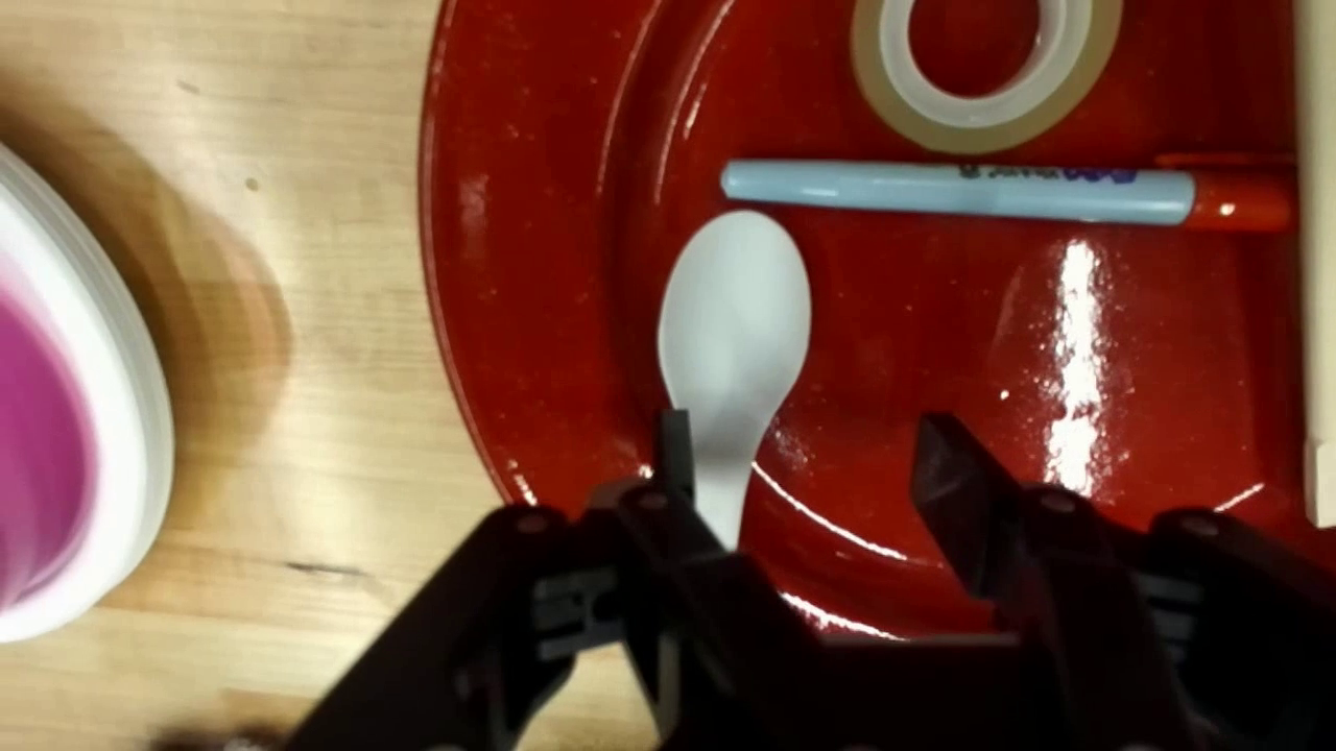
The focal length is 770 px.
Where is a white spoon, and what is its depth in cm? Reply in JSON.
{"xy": [735, 319], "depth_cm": 16.9}
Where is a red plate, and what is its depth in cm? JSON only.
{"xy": [1097, 337], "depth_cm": 16.7}
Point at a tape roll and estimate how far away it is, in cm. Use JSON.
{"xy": [953, 123], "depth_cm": 14.7}
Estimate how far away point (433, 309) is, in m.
0.161
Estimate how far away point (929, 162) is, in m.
0.158
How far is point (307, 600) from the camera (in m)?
0.227
